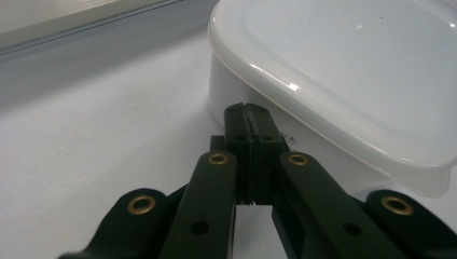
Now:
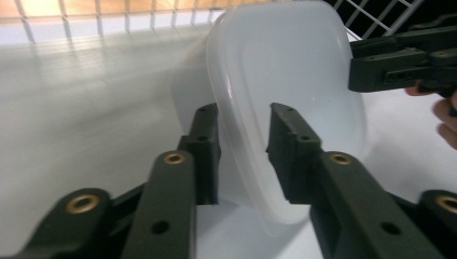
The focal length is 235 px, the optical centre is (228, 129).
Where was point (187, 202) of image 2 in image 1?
on the gripper
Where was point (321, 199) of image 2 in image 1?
on the gripper
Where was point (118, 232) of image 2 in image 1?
on the gripper
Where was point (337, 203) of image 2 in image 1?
on the gripper
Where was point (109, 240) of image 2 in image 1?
on the gripper
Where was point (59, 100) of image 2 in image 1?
out of view
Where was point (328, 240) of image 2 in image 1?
on the gripper
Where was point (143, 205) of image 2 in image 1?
on the gripper
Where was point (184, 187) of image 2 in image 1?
on the gripper
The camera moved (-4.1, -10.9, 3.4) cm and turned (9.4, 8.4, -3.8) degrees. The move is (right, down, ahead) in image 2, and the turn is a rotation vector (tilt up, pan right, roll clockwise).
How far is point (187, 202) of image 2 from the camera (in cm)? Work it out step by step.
Same point in image 1: it moves with the camera, so can't triangulate
Depth by eye ≈ 5.8 cm
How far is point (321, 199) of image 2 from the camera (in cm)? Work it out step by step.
Same point in image 1: it moves with the camera, so can't triangulate
Depth by eye ≈ 7.2 cm
